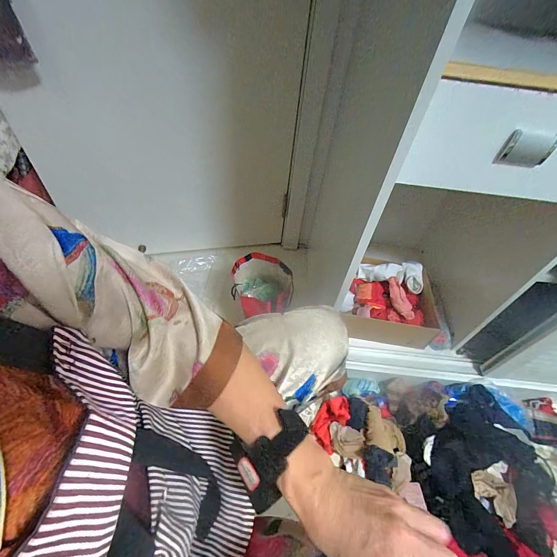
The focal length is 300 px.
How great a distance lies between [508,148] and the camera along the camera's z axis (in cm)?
47.3

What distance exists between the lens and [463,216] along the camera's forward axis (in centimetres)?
103.3

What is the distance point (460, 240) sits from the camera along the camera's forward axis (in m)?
1.101

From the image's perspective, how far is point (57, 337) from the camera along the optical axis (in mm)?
198

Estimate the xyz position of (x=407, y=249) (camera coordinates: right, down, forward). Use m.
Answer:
(0.536, -0.120, 1.227)

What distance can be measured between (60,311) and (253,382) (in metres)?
0.180

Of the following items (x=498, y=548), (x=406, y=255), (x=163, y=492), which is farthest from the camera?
(x=406, y=255)

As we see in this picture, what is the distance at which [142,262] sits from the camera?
0.972 ft

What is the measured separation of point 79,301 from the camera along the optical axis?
0.219 metres

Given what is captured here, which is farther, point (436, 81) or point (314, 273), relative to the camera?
point (314, 273)

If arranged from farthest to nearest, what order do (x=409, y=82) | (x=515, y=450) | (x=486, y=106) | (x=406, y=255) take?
(x=406, y=255) > (x=515, y=450) > (x=409, y=82) > (x=486, y=106)

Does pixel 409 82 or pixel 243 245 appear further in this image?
pixel 243 245

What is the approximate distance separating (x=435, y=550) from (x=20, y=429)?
0.308m

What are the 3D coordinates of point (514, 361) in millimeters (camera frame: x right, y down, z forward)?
(632, 221, 792)

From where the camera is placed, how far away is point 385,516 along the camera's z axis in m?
0.245

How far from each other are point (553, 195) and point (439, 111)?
0.322 meters

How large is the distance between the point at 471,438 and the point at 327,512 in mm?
716

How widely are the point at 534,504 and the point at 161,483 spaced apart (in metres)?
0.871

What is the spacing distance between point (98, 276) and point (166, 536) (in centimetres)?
25.1

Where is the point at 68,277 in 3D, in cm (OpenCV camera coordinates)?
(-15.0, 0.0, 21.1)

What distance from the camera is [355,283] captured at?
1.012 metres

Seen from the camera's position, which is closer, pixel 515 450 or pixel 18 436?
pixel 18 436

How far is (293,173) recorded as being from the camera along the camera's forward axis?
3.312ft
